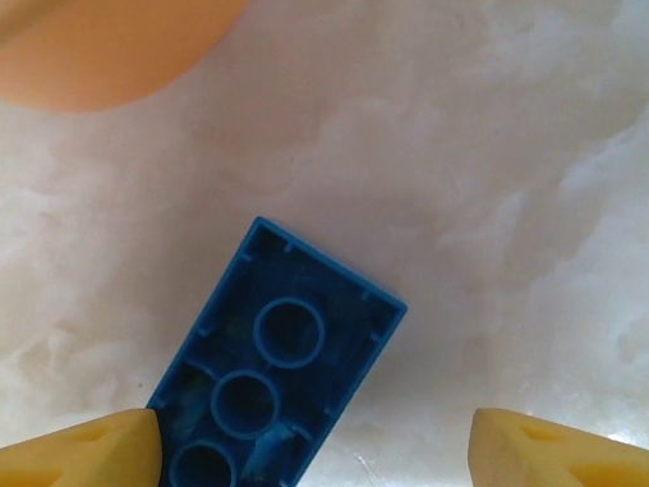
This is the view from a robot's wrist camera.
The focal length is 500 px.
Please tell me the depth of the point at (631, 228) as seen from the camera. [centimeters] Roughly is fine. 11
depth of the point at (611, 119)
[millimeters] 107
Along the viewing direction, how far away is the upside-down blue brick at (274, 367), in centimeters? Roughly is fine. 9
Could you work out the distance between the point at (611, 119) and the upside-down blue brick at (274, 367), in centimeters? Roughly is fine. 9
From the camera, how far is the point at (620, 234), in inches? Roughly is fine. 4
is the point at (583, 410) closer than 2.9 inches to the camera No
